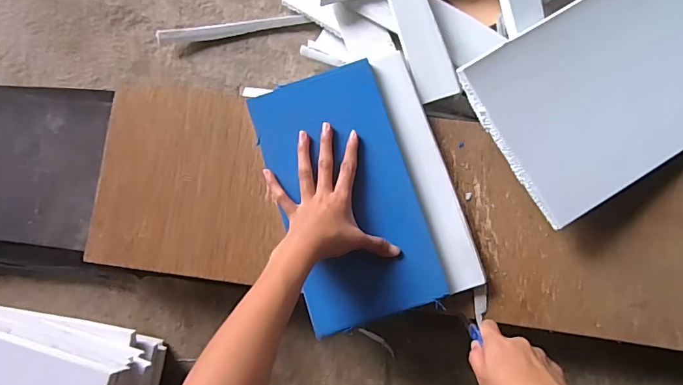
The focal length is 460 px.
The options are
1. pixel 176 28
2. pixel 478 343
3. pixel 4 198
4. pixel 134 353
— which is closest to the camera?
pixel 478 343

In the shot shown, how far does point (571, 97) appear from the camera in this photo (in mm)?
547

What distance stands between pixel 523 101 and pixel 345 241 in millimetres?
267

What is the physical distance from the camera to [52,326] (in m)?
0.514

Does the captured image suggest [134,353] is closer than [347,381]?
Yes

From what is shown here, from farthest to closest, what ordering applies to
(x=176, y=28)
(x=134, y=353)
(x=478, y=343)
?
(x=176, y=28) → (x=134, y=353) → (x=478, y=343)

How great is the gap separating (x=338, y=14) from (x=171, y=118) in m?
0.252

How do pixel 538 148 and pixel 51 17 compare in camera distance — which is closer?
pixel 538 148

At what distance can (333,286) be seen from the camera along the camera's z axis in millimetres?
503

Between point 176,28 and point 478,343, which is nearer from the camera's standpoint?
point 478,343

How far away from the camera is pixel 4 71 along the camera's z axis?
0.667m

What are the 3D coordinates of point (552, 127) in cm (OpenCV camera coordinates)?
(25.1, -7.8, 55.4)

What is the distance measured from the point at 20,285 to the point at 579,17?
77.4 centimetres

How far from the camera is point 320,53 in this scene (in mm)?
615

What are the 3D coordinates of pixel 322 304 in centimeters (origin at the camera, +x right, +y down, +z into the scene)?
(-2.1, 12.1, 50.3)

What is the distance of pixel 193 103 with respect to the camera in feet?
1.886

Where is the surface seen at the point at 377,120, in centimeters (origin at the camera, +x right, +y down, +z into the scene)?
(4.0, -8.2, 52.6)

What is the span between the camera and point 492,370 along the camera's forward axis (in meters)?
0.410

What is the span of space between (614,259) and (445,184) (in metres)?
0.205

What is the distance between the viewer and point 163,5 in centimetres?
67.1

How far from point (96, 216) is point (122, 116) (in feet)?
0.417

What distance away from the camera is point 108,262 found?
21.79 inches

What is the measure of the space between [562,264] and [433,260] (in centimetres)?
14.8
